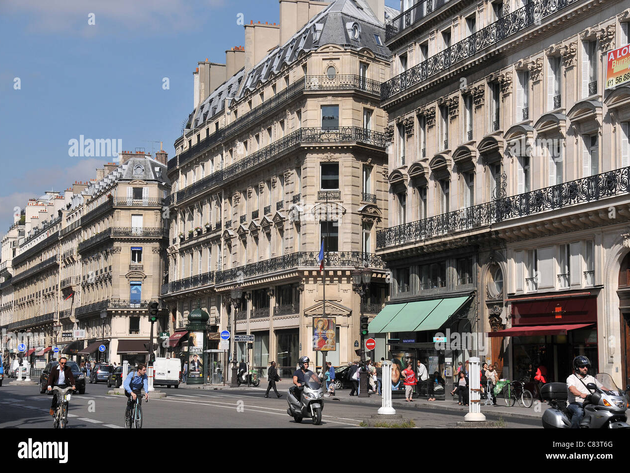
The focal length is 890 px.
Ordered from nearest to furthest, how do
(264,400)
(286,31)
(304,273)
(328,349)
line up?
(264,400) → (328,349) → (304,273) → (286,31)

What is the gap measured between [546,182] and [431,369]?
36.6 feet

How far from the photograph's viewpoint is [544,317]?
3122 centimetres

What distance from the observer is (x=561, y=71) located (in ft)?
102

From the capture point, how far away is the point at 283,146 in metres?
53.6

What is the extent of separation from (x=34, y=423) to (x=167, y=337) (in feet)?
128

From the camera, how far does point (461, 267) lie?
37.0m

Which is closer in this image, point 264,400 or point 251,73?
point 264,400

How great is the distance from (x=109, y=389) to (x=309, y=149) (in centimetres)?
1796

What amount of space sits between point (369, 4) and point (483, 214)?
86.5 feet

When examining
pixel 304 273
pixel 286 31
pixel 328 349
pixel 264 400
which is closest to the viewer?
pixel 264 400

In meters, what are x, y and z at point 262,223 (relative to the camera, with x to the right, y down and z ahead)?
(-3.30, -0.81, 55.56)

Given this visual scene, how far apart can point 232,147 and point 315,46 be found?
12.9 metres

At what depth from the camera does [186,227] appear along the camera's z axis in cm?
7207

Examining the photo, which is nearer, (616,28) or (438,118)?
(616,28)

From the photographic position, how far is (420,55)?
4097 cm

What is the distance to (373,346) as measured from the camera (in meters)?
37.0

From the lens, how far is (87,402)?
101 ft

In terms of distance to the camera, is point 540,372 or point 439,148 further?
point 439,148

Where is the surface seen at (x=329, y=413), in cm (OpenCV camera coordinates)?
(42, 513, 2573)

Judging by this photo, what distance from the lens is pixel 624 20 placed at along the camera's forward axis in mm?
28028

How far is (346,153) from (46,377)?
69.2ft

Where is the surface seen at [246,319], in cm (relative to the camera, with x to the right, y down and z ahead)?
(-442, 538, 5722)
